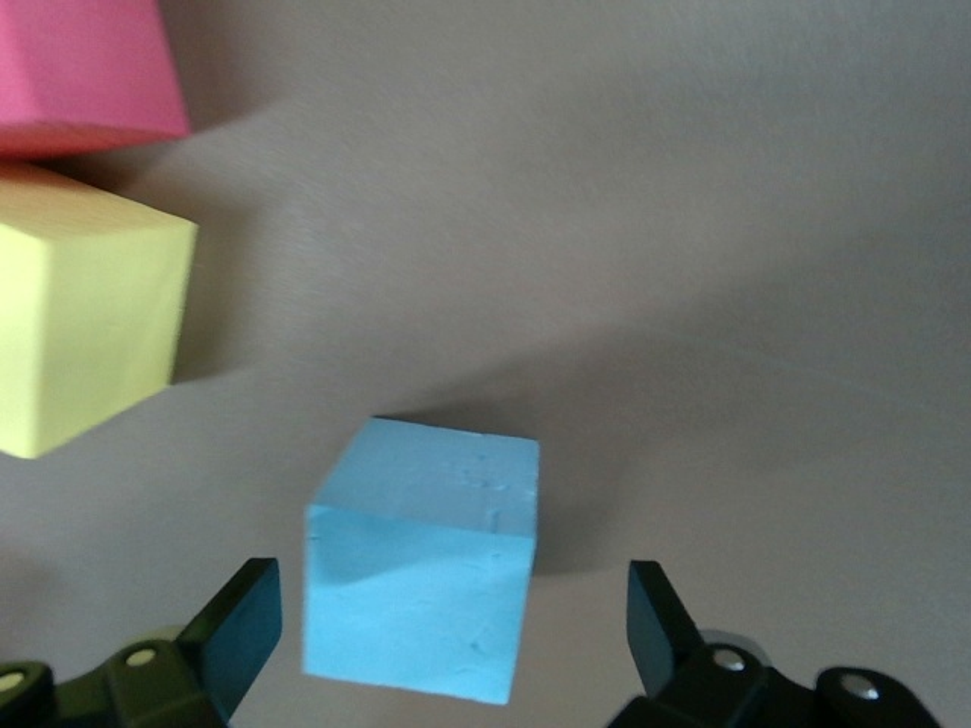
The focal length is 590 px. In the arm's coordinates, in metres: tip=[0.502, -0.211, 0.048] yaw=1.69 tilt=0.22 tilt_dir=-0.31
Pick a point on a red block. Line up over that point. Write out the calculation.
Red block: pixel (82, 70)
Going straight down, the gripper lands at: (453, 592)
Offset right in the picture: about -0.086 m
Offset up in the picture: about 0.137 m
Picture right, in the arm's axes = (cos(yaw), sin(yaw)) = (cos(1.69), sin(1.69)) = (-0.119, 0.993)
Picture up, in the arm's axes = (-sin(yaw), cos(yaw)) = (-0.993, -0.119)
Move = offset right * picture right + offset up * picture up = -0.086 * (-0.119, 0.993) + 0.137 * (-0.993, -0.119) = (-0.126, -0.102) m
Target = tip + move = (0.502, -0.211) + (-0.126, -0.102) = (0.376, -0.313) m
Distance to move = sqrt((-0.126)^2 + (-0.102)^2) = 0.162 m
Already lined up (within 0.02 m)? 0.162 >= 0.02, so no
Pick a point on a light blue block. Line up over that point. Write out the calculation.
Light blue block: pixel (425, 569)
Going straight down, the gripper lands at: (453, 592)
Offset right in the picture: about -0.006 m
Offset up in the picture: about 0.013 m
Picture right, in the arm's axes = (cos(yaw), sin(yaw)) = (cos(1.69), sin(1.69)) = (-0.119, 0.993)
Picture up, in the arm's axes = (-sin(yaw), cos(yaw)) = (-0.993, -0.119)
Move = offset right * picture right + offset up * picture up = -0.006 * (-0.119, 0.993) + 0.013 * (-0.993, -0.119) = (-0.012, -0.008) m
Target = tip + move = (0.502, -0.211) + (-0.012, -0.008) = (0.490, -0.219) m
Distance to move = sqrt((-0.012)^2 + (-0.008)^2) = 0.014 m
Already lined up (within 0.02 m)? 0.014 < 0.02, so yes
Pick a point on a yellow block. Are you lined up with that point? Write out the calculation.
Yellow block: pixel (82, 326)
Going straight down, the gripper lands at: (453, 592)
Offset right in the picture: about -0.099 m
Offset up in the picture: about 0.074 m
Picture right, in the arm's axes = (cos(yaw), sin(yaw)) = (cos(1.69), sin(1.69)) = (-0.119, 0.993)
Picture up, in the arm's axes = (-sin(yaw), cos(yaw)) = (-0.993, -0.119)
Move = offset right * picture right + offset up * picture up = -0.099 * (-0.119, 0.993) + 0.074 * (-0.993, -0.119) = (-0.062, -0.107) m
Target = tip + move = (0.502, -0.211) + (-0.062, -0.107) = (0.440, -0.318) m
Distance to move = sqrt((-0.062)^2 + (-0.107)^2) = 0.124 m
Lined up (within 0.02 m)? 0.124 >= 0.02, so no
